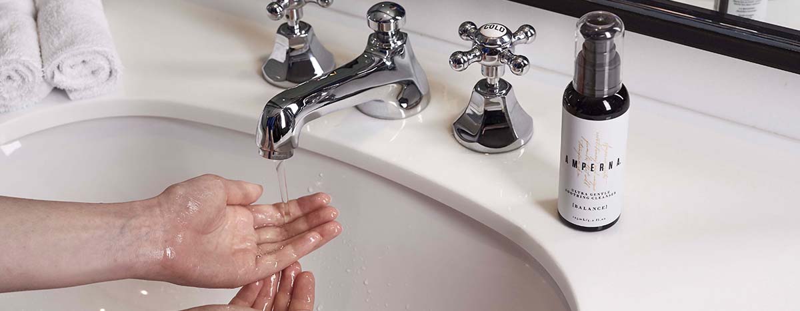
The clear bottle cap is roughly 1.1 inches across.
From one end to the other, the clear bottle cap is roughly 2.2 inches.
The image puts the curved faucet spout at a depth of 39.1 inches.
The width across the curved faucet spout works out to 1.7 inches.
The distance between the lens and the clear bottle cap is 33.5 inches.
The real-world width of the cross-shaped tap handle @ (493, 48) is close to 2.3 inches.
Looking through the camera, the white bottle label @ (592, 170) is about 34.7 inches away.
